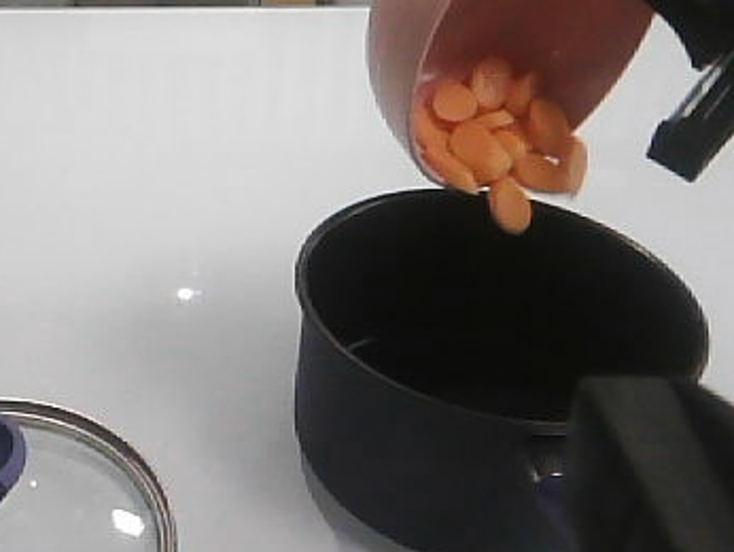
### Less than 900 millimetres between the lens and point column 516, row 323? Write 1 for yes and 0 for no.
1

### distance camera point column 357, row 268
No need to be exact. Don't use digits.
Five hundred nine millimetres.

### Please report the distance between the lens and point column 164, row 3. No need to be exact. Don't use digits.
One thousand three hundred thirty-one millimetres.

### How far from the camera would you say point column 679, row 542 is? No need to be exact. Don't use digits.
Eighty-nine millimetres.

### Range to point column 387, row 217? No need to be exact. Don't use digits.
Five hundred five millimetres.

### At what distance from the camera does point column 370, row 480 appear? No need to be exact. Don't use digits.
Four hundred twenty-five millimetres.

